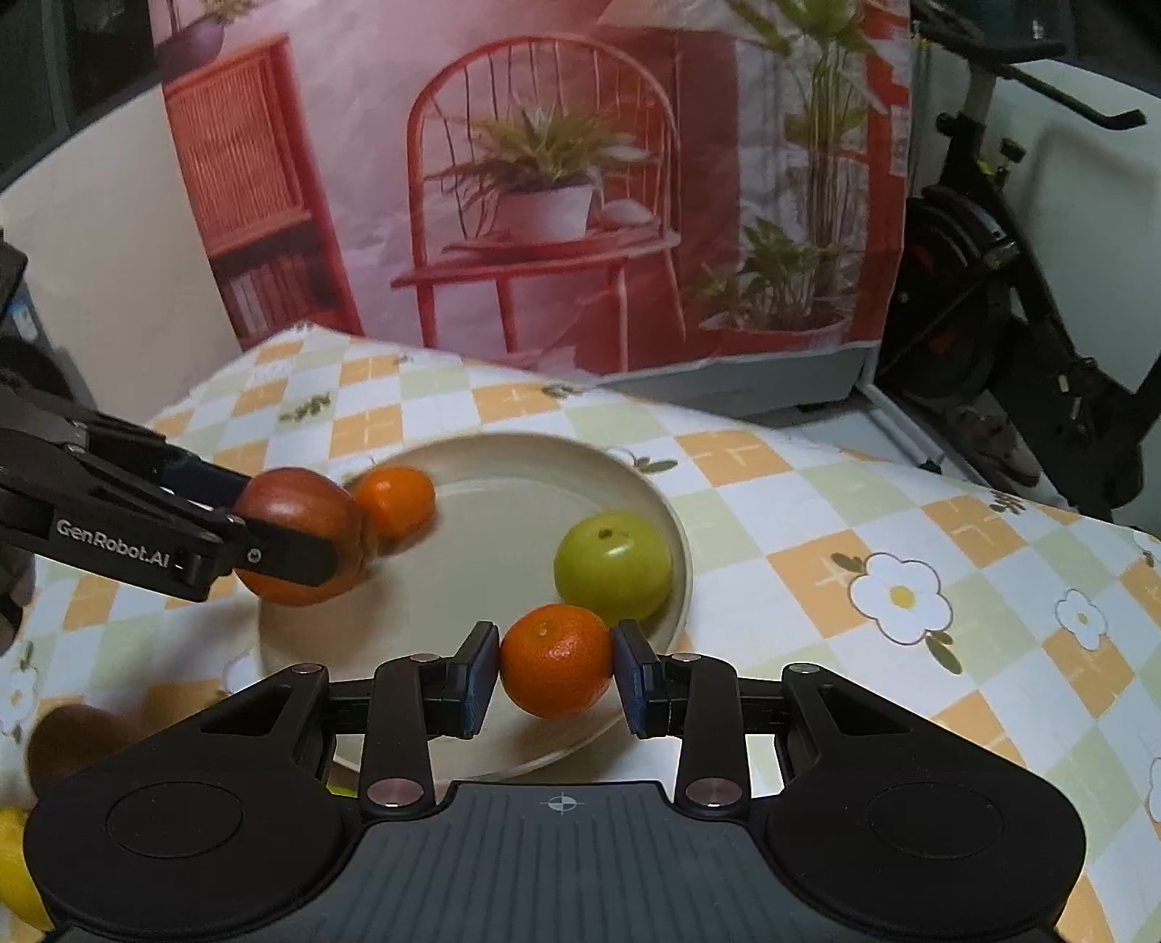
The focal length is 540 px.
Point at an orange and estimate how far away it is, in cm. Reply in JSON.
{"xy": [554, 653], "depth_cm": 13.4}
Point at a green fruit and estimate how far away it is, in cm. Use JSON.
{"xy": [614, 561], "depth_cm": 20.5}
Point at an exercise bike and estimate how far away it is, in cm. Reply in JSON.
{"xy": [973, 319], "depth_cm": 79.1}
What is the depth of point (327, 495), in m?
0.207
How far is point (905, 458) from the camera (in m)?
1.015
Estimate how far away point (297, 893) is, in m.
0.038
